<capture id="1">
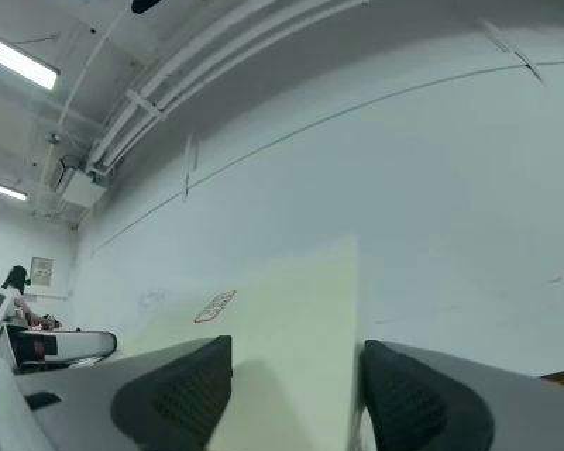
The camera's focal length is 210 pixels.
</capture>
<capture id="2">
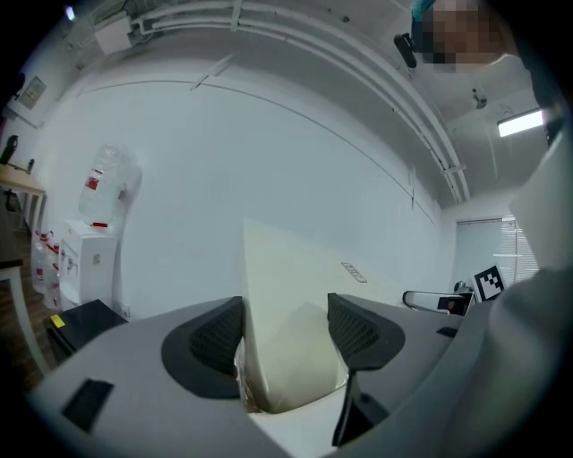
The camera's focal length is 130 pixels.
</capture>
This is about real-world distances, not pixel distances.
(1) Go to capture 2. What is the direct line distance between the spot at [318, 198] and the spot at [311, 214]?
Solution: around 0.127 m
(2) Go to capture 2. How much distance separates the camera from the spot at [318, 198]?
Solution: around 0.889 m
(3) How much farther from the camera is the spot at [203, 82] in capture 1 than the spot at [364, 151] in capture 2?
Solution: 0.324 m
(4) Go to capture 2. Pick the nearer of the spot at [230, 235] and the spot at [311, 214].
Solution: the spot at [230, 235]
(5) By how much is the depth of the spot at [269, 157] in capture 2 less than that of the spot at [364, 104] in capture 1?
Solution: 0.238 m
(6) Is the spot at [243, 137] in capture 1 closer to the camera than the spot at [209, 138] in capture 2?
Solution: no
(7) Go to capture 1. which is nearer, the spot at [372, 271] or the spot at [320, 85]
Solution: the spot at [372, 271]
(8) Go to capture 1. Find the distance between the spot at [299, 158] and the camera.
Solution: around 1.164 m
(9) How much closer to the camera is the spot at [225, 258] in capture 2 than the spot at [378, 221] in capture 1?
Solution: 0.140 m
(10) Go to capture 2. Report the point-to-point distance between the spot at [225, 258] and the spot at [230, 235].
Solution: around 0.136 m
